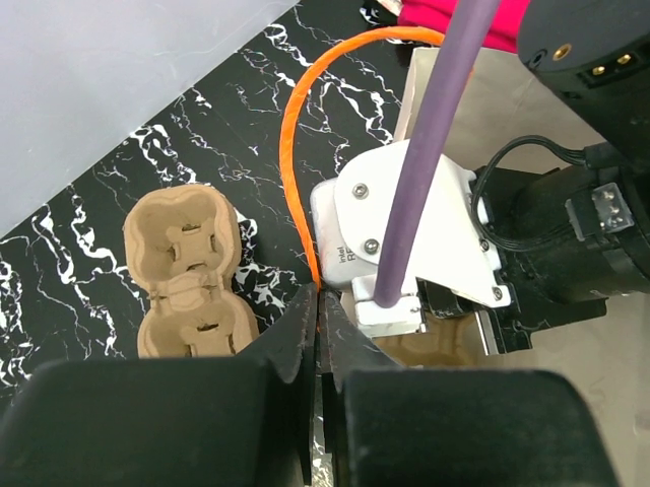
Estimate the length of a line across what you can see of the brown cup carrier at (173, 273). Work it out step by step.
Real size ~ 9.6 cm
Endpoints: (134, 279), (236, 266)
Apparent size = sqrt((236 - 134)**2 + (279 - 266)**2) = 103 px
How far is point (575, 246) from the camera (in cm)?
14.4
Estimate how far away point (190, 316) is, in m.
0.376
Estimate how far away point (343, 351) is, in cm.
8.9
